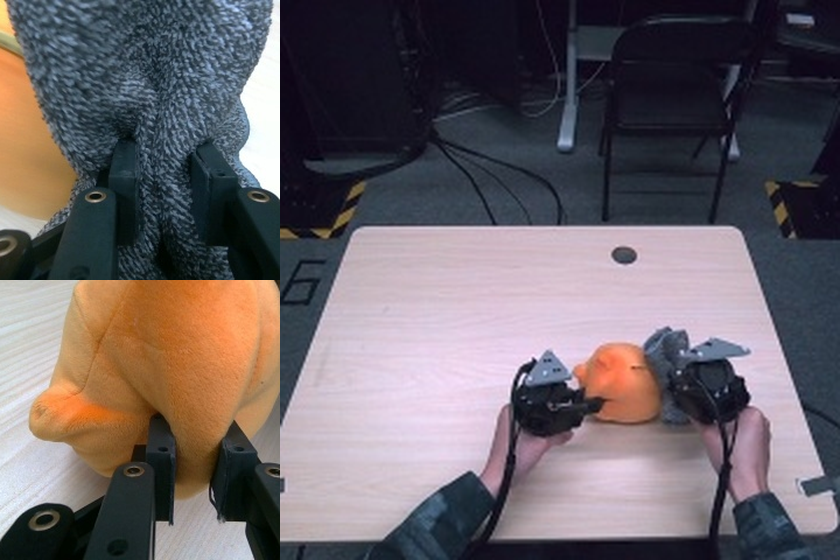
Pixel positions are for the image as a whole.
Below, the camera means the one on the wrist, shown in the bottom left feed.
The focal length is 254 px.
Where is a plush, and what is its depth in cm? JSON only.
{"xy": [177, 368], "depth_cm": 7.8}
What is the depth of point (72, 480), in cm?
15.1
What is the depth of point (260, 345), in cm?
8.0
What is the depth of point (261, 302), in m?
0.076
